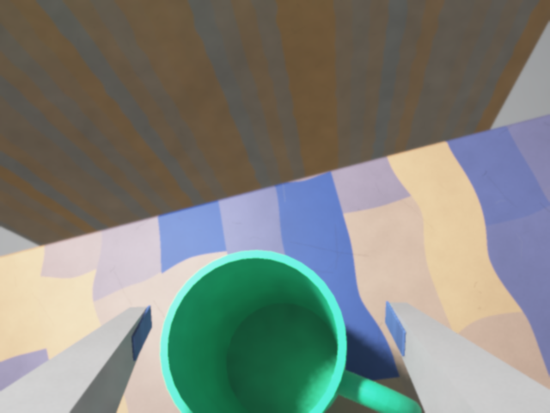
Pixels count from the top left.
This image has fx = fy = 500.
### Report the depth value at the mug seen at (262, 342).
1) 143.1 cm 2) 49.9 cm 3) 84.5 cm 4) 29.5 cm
4

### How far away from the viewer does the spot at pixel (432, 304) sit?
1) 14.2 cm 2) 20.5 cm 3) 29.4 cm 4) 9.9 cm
3

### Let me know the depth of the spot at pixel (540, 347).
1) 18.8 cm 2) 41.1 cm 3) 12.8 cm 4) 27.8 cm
4

